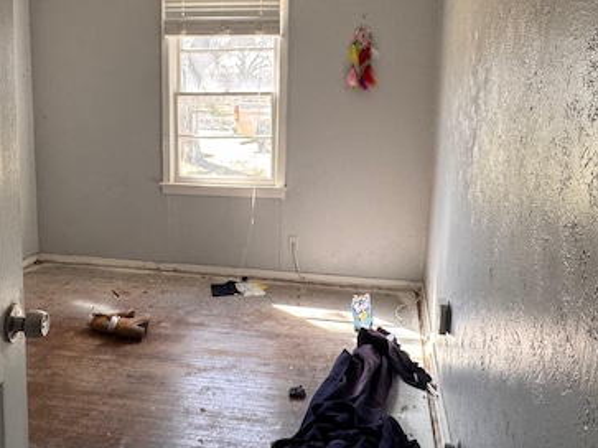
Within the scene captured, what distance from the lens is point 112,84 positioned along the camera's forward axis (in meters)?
3.96

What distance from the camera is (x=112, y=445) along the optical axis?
88.8 inches

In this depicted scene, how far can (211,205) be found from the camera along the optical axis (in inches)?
160

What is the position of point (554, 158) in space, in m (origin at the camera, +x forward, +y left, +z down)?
(1.01, -0.46, -0.12)

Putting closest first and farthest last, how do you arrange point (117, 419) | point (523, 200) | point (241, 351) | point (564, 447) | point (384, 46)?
point (564, 447) → point (523, 200) → point (117, 419) → point (241, 351) → point (384, 46)

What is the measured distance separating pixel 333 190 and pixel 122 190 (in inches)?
65.0

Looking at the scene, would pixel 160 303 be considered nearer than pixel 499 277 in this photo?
No

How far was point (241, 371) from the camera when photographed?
2854 mm

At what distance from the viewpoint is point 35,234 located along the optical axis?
4.28 meters

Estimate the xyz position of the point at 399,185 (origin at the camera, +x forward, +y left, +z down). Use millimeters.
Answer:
(3850, -699, -286)

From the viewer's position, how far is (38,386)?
2.64 meters

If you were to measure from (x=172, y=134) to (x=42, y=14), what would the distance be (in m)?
1.39

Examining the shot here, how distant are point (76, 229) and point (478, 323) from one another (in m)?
3.49

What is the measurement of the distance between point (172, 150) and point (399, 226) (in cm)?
178

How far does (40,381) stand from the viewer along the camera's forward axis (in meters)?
2.68

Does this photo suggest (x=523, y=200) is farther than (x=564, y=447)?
Yes

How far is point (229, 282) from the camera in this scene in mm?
3946

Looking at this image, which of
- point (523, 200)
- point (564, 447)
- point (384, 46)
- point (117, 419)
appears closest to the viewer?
point (564, 447)

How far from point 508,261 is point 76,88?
3651mm

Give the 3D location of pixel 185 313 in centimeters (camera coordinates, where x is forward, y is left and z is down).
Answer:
(351, 74, 57)

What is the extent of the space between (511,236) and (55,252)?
13.0ft

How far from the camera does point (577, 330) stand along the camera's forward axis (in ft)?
2.88

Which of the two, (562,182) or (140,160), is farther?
(140,160)
